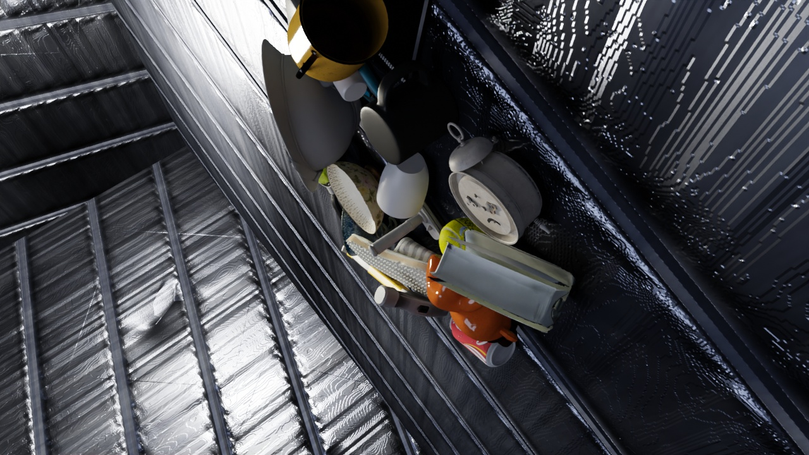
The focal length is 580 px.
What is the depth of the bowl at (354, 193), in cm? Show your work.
Opposite edges: (336, 162), (375, 233)
Physical size: about 14.3 cm
Size in the image = sqrt((375 - 336)^2 + (233 - 162)^2) = 81 px
Depth = focal length * physical size / size in the image = 580 * 14.3 / 81 = 102.4 cm
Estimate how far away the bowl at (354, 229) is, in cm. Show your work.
Opposite edges: (341, 211), (376, 239)
Physical size: about 8.7 cm
Size in the image = sqrt((376 - 341)^2 + (239 - 211)^2) = 45 px
Depth = focal length * physical size / size in the image = 580 * 8.7 / 45 = 112.1 cm
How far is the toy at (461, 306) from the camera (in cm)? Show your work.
Opposite edges: (427, 262), (516, 341)
Physical size: about 17.5 cm
Size in the image = sqrt((516 - 427)^2 + (341 - 262)^2) = 119 px
Depth = focal length * physical size / size in the image = 580 * 17.5 / 119 = 85.3 cm
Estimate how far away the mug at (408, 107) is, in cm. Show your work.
Opposite edges: (366, 136), (443, 83)
Physical size: about 10.8 cm
Size in the image = sqrt((443 - 366)^2 + (136 - 83)^2) = 93 px
Depth = focal length * physical size / size in the image = 580 * 10.8 / 93 = 67.4 cm
